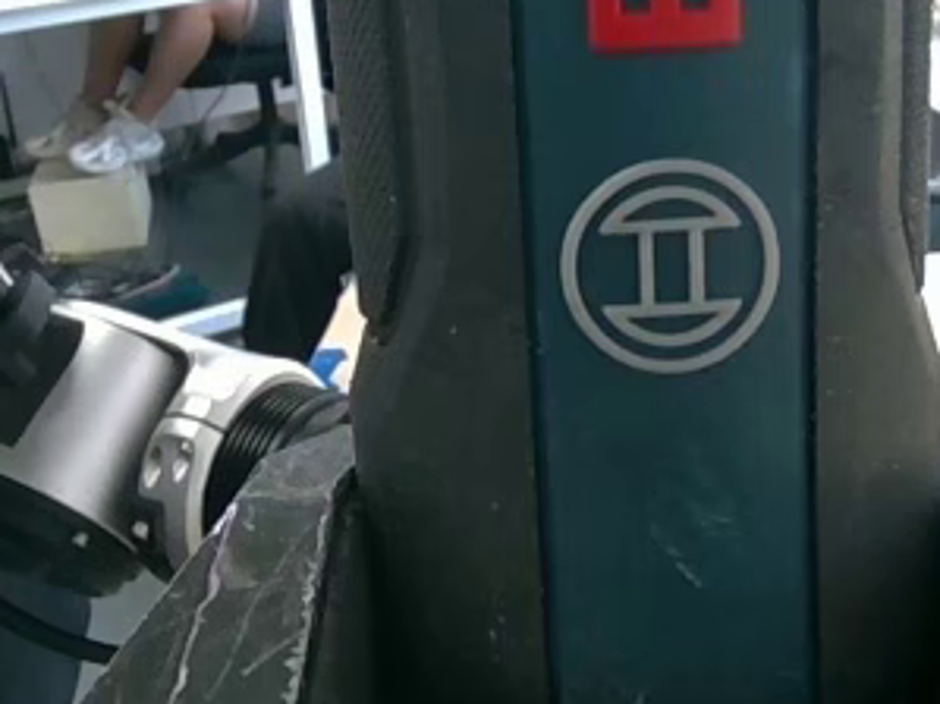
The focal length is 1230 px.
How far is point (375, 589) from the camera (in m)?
0.079
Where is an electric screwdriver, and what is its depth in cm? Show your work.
Location: (630, 212)
Endpoints: (368, 331), (925, 326)
Size in the image = sqrt((925 - 368)^2 + (331 - 326)^2) = 557 px
Real size ≈ 3.3 cm
Distance from the camera = focal length * real size / size in the image = 1230 * 3.3 / 557 = 7.3 cm
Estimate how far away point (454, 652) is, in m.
0.076
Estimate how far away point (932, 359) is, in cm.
7.4
